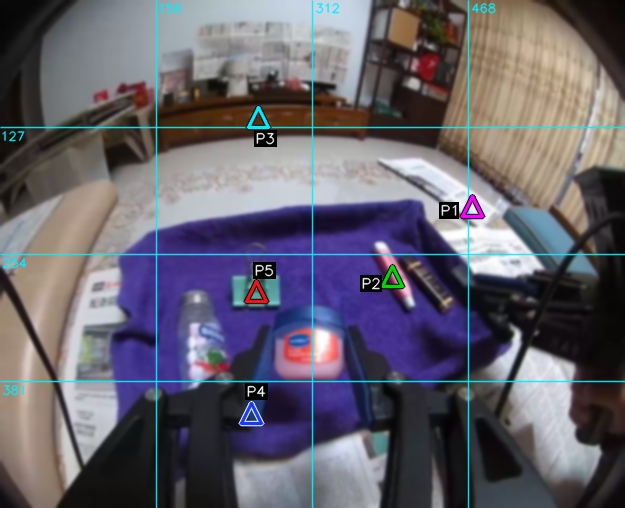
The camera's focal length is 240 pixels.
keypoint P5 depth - 20.1 cm
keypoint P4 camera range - 6.5 cm
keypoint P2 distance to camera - 23.0 cm
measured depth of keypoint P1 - 41.0 cm
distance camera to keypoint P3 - 156.0 cm
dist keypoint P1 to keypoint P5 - 47.0 cm
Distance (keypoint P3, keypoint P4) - 197.8 cm
